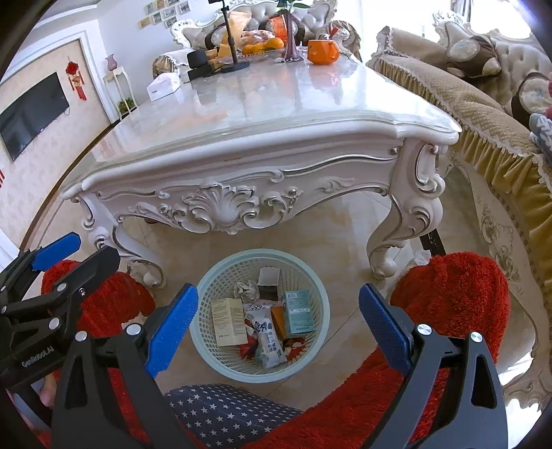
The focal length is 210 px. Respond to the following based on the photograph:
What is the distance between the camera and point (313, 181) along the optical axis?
0.326m

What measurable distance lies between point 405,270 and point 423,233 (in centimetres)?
20.0

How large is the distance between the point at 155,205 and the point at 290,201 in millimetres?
256

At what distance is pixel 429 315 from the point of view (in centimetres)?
15.7

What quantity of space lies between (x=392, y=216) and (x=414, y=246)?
1.048ft

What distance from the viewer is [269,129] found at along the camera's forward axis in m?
0.223

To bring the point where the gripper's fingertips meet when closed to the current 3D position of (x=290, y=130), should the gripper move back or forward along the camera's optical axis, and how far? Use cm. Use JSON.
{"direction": "forward", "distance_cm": 9.4}

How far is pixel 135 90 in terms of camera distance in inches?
93.91

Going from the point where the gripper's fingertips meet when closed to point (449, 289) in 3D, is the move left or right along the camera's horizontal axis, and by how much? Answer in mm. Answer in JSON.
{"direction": "right", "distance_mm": 172}

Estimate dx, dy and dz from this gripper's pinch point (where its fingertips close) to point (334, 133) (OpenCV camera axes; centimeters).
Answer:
(6.4, -14.7, 9.9)

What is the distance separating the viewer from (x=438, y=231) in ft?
2.114

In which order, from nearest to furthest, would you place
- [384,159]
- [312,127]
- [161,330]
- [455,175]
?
1. [161,330]
2. [312,127]
3. [384,159]
4. [455,175]

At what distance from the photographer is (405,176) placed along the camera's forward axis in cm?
29.9

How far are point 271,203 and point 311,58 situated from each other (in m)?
0.498

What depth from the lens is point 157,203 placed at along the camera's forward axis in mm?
351

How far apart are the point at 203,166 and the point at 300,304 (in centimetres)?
29.1

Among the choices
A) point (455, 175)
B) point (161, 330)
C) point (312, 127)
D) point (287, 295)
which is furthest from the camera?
point (455, 175)

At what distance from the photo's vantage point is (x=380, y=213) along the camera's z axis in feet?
2.409

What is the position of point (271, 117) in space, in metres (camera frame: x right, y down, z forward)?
(-0.009, -0.130, 0.228)

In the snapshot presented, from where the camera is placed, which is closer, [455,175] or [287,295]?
[287,295]

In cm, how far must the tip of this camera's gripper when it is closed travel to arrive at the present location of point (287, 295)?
27.4

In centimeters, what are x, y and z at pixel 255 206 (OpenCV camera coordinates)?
(-3.9, -3.4, 34.3)

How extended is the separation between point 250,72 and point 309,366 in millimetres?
827

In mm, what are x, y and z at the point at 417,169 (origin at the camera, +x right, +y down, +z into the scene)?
(217, -91, 273)

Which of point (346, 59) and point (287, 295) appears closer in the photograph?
point (287, 295)

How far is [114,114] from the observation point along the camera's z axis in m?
2.444
